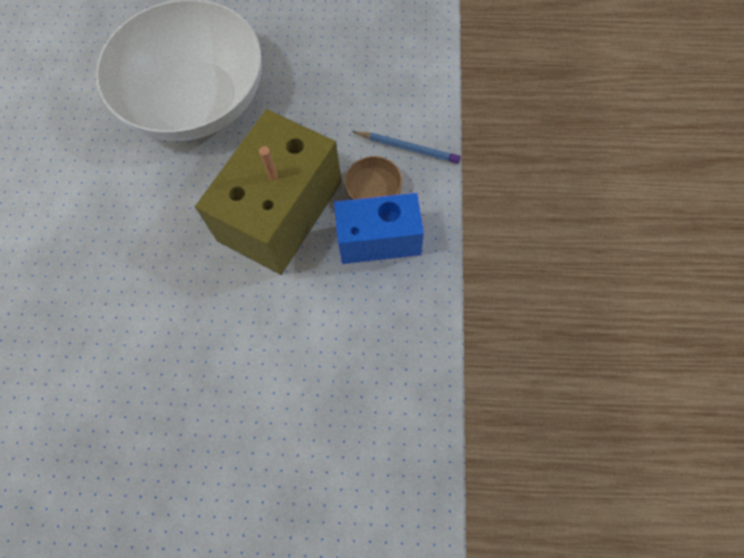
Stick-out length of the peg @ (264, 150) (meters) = 0.036
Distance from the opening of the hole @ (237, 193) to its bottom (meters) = 0.014
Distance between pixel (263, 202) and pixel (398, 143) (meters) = 0.152
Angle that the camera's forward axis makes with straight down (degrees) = 21
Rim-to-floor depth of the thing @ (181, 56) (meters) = 0.045
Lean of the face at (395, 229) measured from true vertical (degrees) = 90
